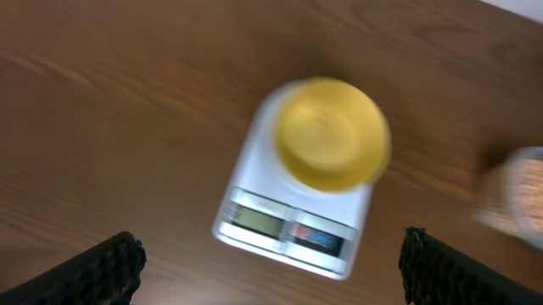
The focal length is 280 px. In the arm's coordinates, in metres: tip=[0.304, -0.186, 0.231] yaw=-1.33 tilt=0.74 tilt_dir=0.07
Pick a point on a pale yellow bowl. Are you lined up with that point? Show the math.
Pale yellow bowl: at (333, 138)
Spot straight below the gripper: (242, 234)
Offset right in the image ≈ 0.099 m
Offset up in the image ≈ 0.109 m
Image right, in the arm's axes = (cos(yaw), sin(yaw)) = (cos(-1.33), sin(-1.33)) = (0.238, -0.971)
Image up, in the arm's axes = (-sin(yaw), cos(yaw)) = (0.971, 0.238)
Move = offset right * image right + offset up * image up = 0.099 * (0.238, -0.971) + 0.109 * (0.971, 0.238) = (0.129, -0.070) m
New position = tip + move = (0.304, -0.186) + (0.129, -0.070) = (0.433, -0.256) m
Distance to move = sqrt(0.129^2 + (-0.070)^2) = 0.147 m
Lined up (within 0.02 m)? 0.147 >= 0.02, so no
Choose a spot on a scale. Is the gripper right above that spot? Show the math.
Scale: at (291, 223)
Spot straight below the gripper: (242, 234)
Offset right in the image ≈ 0.055 m
Offset up in the image ≈ 0.013 m
Image right, in the arm's axes = (cos(yaw), sin(yaw)) = (cos(-1.33), sin(-1.33)) = (0.238, -0.971)
Image up, in the arm's axes = (-sin(yaw), cos(yaw)) = (0.971, 0.238)
Move = offset right * image right + offset up * image up = 0.055 * (0.238, -0.971) + 0.013 * (0.971, 0.238) = (0.026, -0.050) m
New position = tip + move = (0.304, -0.186) + (0.026, -0.050) = (0.330, -0.236) m
Distance to move = sqrt(0.026^2 + (-0.050)^2) = 0.056 m
Lined up (within 0.02 m)? 0.056 >= 0.02, so no
